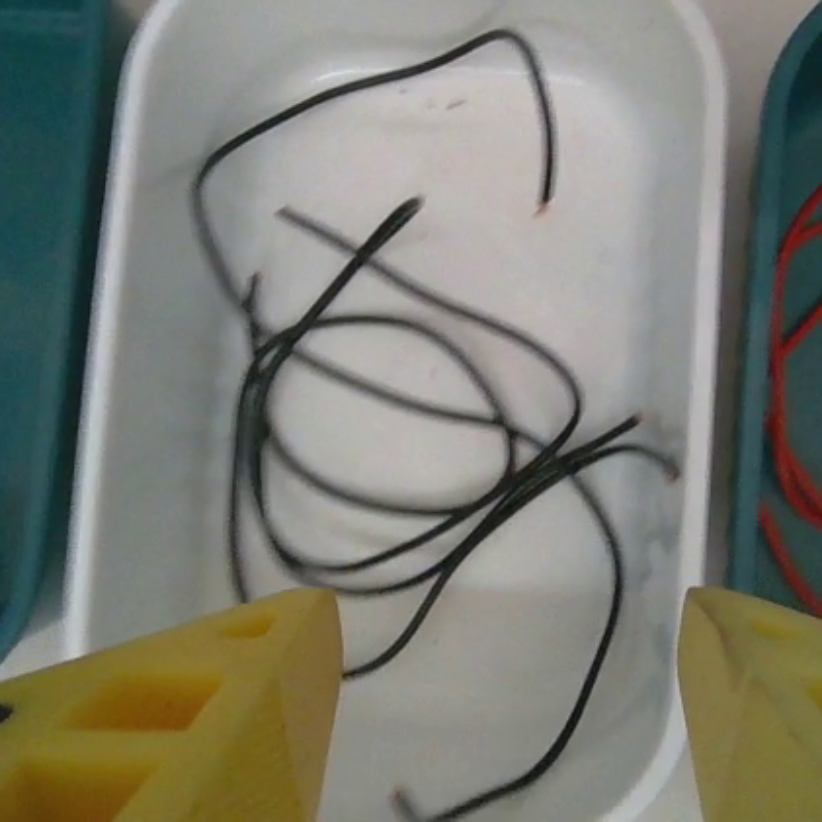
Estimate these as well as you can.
Before approaching the white tray at pixel column 709, row 178, the arm must first move 51 millimetres to the right and 24 millimetres up.
The distance between the lens and the white tray at pixel column 709, row 178 is 195 millimetres.
